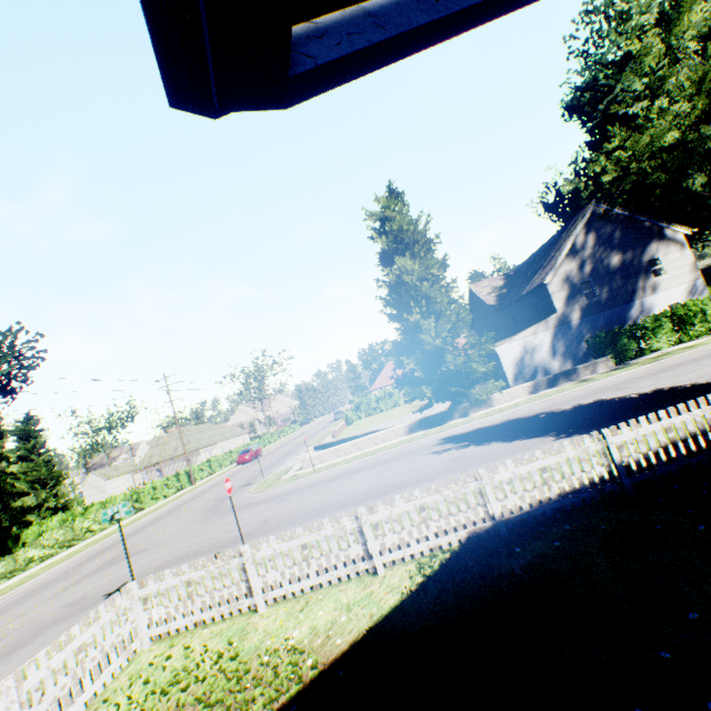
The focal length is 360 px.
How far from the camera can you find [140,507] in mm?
31141

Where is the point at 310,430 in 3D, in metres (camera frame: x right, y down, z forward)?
(-8.50, 14.16, 67.12)

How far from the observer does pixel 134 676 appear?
620 cm

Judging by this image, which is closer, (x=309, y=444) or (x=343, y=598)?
(x=343, y=598)

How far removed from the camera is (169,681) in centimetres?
583

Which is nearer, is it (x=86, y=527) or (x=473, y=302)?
(x=86, y=527)

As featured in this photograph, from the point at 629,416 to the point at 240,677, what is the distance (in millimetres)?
12710

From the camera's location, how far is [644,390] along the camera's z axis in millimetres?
14125

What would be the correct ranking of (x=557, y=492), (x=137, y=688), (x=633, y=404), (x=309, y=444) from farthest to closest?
1. (x=309, y=444)
2. (x=633, y=404)
3. (x=557, y=492)
4. (x=137, y=688)

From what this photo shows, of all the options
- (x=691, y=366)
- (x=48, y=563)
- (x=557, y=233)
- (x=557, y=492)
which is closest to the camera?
(x=557, y=492)

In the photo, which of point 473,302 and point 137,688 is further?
point 473,302

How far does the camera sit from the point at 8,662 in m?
8.66

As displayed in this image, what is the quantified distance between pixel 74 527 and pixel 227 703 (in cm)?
2608

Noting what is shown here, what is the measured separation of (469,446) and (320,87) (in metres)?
15.2

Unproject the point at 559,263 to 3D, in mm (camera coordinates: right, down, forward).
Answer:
(14891, -6695, 25969)

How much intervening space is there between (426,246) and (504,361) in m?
10.0

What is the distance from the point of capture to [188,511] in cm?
2189

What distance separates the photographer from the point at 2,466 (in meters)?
34.8

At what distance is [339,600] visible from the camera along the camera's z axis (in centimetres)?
655

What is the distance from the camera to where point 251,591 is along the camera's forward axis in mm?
7184

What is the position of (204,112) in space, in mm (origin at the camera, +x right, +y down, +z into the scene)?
(-440, -709, 1039)

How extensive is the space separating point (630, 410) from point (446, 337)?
11.2m

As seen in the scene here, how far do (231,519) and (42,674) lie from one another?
10913 mm
